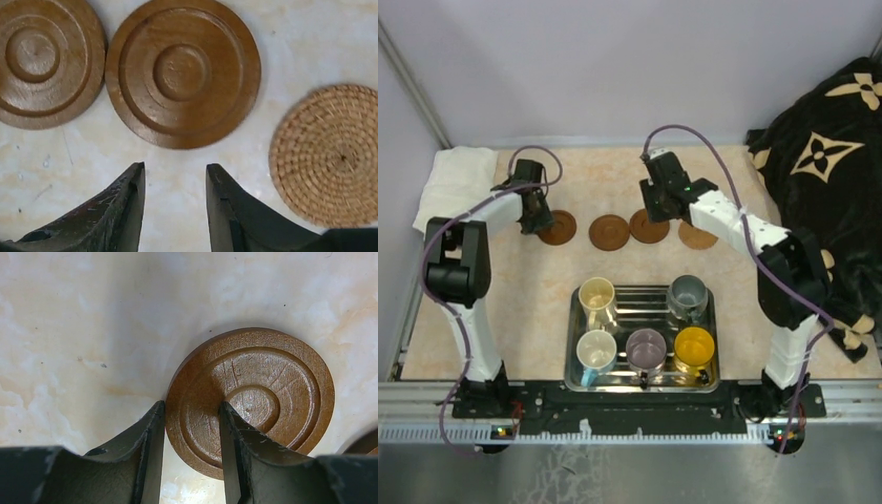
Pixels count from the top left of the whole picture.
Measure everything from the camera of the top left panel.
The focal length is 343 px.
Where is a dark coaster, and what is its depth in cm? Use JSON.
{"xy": [182, 71], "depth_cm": 24.3}
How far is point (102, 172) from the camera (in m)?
0.262
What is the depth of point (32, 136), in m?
0.261
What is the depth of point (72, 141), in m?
0.260
